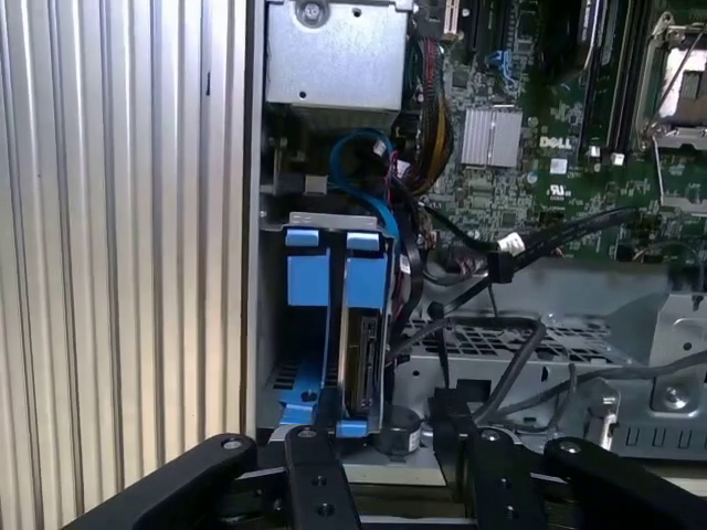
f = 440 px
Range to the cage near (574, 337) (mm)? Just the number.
355

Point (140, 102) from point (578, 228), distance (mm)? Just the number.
371

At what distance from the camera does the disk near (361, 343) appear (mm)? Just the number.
238

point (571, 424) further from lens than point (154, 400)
No

